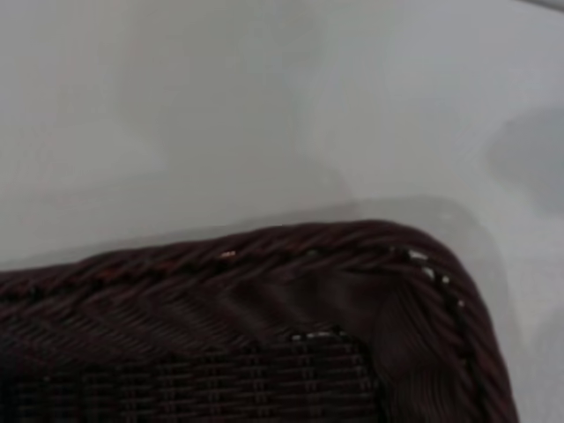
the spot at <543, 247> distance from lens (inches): 11.2
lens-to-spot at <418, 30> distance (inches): 12.2
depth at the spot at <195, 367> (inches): 11.1
